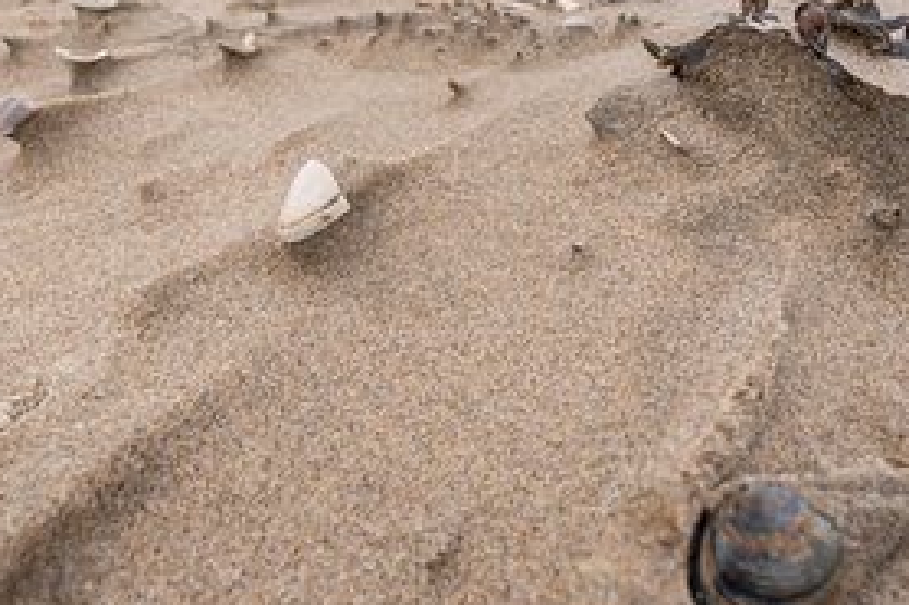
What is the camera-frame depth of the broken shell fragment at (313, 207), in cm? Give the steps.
Opposite edges: (275, 231), (344, 188)
Physical size across the line of sight ≈ 2.4 cm
Size in pixels = √((344 - 275)² + (231 - 188)²) = 81 px
Focal length ≈ 1000 px
Depth = focal length · physical size / size in pixels = 1000 · 2.4 / 81 = 29.6 cm
